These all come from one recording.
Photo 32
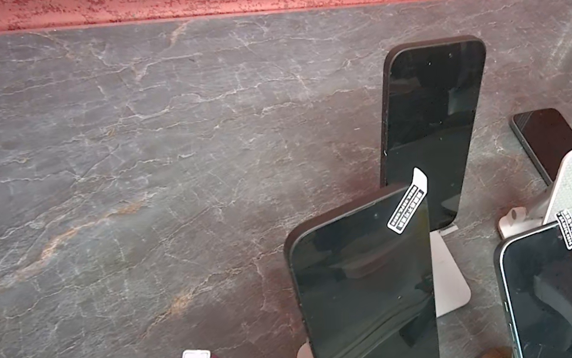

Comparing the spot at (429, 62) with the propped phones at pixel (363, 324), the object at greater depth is the spot at (429, 62).
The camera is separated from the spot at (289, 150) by 42.1 cm.
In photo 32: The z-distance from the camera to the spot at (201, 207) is 38.6 cm.
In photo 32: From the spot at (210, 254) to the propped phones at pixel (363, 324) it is 19.3 cm.
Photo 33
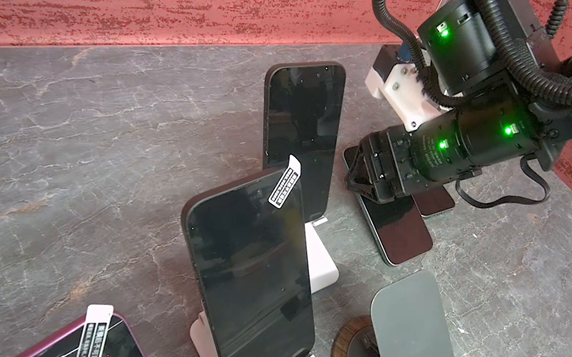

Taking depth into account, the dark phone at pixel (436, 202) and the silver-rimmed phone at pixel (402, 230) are 8.8 cm apart.
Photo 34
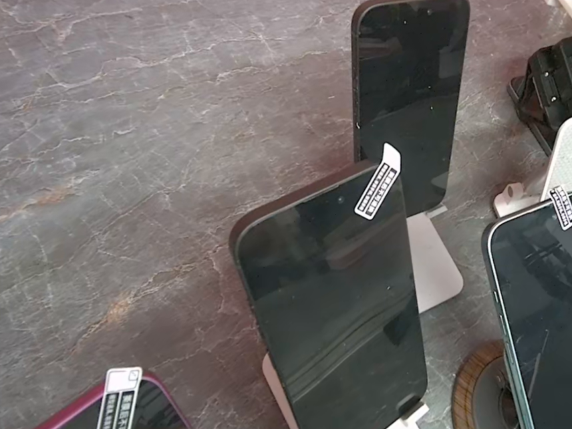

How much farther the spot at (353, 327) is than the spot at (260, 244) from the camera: 3.5 cm.
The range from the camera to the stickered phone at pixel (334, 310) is 19.7 cm.
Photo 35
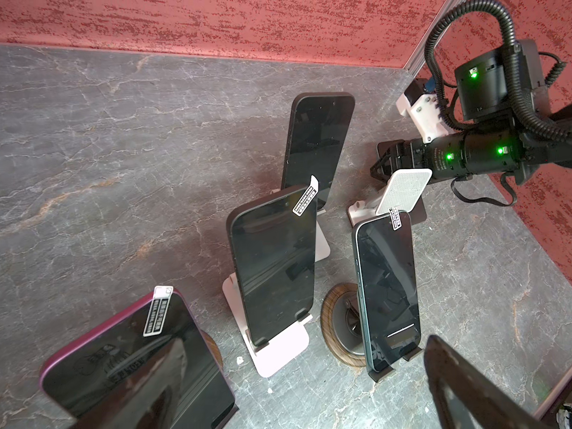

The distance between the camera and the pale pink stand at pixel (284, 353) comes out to 27.3 cm.
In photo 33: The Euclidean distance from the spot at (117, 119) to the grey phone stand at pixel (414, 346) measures 40.3 cm.
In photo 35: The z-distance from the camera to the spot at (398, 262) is 23.7 cm.
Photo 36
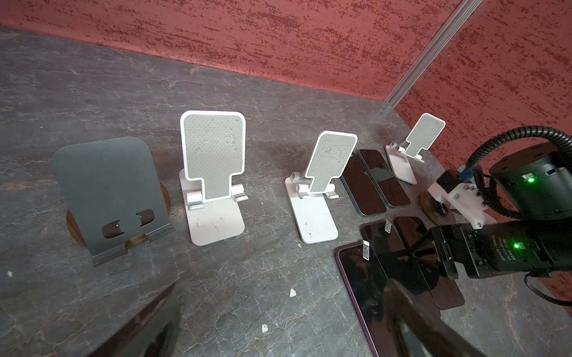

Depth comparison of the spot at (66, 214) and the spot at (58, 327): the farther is the spot at (66, 214).
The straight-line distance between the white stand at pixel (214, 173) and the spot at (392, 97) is 80.6 cm.
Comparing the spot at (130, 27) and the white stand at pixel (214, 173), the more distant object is the spot at (130, 27).
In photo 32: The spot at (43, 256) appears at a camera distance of 36.7 cm.
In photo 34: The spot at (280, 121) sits 41.5 cm from the camera.
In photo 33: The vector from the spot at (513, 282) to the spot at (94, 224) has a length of 47.6 cm.
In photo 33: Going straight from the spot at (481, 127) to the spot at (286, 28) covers 48.1 cm.
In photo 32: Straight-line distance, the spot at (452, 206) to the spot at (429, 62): 12.2 cm.
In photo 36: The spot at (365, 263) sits 30.3 cm from the camera.
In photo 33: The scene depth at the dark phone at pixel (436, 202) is 44.4 cm.
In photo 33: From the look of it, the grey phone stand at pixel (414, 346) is 23.7 cm from the camera.
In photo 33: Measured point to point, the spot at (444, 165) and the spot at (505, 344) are 20.6 cm apart.
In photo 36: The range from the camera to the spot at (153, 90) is 36.3 cm.
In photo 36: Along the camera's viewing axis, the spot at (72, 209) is 16.9 cm out.
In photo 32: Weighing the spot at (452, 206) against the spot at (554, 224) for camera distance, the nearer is the spot at (554, 224).
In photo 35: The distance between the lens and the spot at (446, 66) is 64.5 cm.
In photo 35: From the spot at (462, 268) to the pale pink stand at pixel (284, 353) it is 33.8 cm.
